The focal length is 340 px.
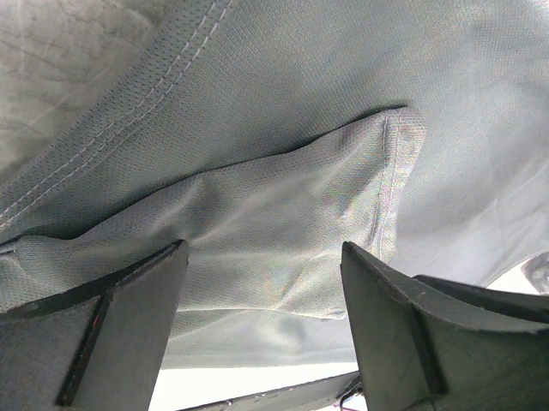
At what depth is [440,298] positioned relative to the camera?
0.278 ft

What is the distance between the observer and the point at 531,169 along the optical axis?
261mm

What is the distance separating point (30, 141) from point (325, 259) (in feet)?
0.485

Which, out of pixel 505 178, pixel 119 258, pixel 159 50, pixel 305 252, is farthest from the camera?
pixel 505 178

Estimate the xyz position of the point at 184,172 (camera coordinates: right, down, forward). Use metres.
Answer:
(-0.031, -0.012, 0.118)

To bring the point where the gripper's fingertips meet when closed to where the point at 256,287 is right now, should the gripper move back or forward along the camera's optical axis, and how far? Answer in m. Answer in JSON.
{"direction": "forward", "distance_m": 0.033}

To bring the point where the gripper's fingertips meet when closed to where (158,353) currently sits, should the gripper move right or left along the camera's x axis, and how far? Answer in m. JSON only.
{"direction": "left", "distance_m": 0.036}

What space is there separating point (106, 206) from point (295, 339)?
8.39 inches

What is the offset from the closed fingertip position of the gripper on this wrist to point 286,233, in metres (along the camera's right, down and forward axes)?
(0.013, -0.005, 0.015)

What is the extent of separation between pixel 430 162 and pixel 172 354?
0.188m

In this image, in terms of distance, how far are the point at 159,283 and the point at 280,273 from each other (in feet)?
0.260

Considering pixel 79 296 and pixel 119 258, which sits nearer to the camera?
pixel 79 296

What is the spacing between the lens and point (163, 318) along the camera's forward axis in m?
0.126

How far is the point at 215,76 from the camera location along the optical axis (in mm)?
97

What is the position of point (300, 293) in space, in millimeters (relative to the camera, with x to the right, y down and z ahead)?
(17, 52, 205)

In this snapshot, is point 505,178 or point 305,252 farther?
point 505,178

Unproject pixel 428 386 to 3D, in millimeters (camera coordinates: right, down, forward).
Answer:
(31, 35, 66)

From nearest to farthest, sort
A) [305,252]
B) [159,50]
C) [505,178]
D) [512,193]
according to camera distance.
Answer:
[159,50], [305,252], [505,178], [512,193]

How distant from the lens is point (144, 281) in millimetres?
107

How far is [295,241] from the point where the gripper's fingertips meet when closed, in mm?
27

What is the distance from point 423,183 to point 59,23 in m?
0.191

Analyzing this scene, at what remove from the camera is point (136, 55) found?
86 mm

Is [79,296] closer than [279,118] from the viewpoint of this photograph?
Yes

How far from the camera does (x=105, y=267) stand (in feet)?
0.405

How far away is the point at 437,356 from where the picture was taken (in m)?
0.061

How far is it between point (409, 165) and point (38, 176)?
0.496ft

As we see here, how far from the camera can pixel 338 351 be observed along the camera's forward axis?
0.365 m
